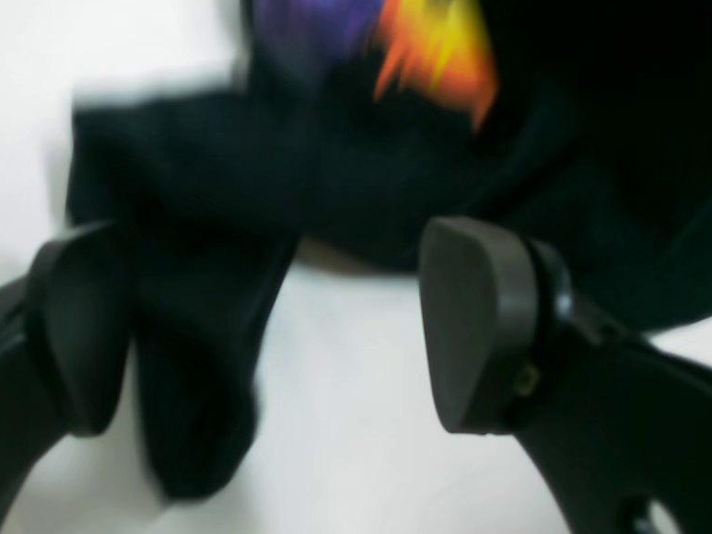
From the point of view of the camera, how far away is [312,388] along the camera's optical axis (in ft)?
0.603

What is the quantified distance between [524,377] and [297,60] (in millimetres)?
163

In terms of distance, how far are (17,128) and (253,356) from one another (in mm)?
130

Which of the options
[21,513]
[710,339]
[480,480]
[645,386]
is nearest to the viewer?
[645,386]

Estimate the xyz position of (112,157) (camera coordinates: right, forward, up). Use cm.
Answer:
(-8.0, 15.7, 3.6)

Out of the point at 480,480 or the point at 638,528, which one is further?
the point at 480,480

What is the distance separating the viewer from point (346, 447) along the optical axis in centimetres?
18.1

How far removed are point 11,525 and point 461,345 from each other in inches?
5.75

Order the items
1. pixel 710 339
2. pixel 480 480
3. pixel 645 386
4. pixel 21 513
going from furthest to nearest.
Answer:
1. pixel 710 339
2. pixel 480 480
3. pixel 21 513
4. pixel 645 386

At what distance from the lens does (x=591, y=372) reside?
0.076 metres

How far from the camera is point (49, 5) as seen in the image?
0.678ft

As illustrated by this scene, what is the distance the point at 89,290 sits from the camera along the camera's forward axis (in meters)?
0.085

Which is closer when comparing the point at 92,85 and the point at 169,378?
the point at 169,378

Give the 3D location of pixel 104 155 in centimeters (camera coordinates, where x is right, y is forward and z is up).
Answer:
(-8.3, 15.7, 3.7)

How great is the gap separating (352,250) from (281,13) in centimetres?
10.7

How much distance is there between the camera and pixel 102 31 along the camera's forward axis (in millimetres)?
210

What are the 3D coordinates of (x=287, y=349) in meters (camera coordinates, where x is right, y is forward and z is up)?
(-0.026, 0.185, -0.031)

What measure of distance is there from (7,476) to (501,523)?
0.175 m

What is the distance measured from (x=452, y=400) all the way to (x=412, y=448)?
106mm

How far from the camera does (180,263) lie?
0.524 feet

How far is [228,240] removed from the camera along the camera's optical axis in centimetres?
16.6

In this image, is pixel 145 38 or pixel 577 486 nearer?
pixel 577 486

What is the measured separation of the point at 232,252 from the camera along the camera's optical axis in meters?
0.165
